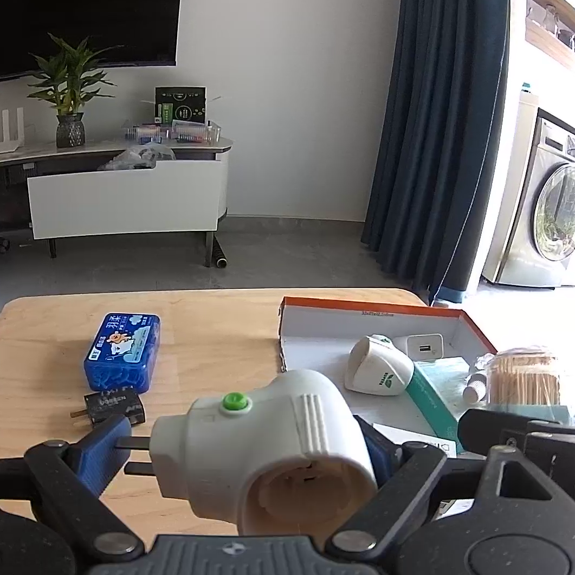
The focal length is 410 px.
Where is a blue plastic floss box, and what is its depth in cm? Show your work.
Location: (122, 354)
Edges: (88, 350), (156, 355)
Size in the image = √((156 − 88)² + (355 − 350)²) = 68 px
True size ≈ 6.2 cm
Depth = focal length × true size / size in the image = 410 × 6.2 / 68 = 37.4 cm
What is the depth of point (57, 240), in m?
1.54
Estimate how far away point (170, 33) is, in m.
1.17
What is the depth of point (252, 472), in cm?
9.4
